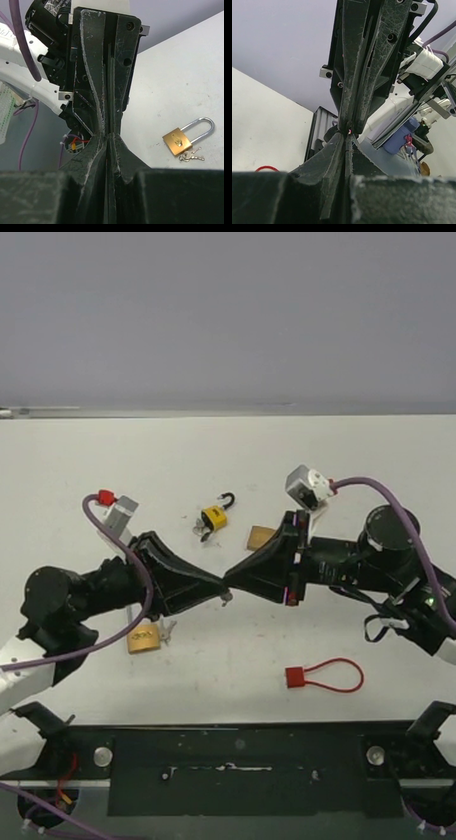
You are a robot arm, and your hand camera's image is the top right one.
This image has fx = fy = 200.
From the viewpoint of this photo, the tiny glint located at (349,131) is 14 cm away.
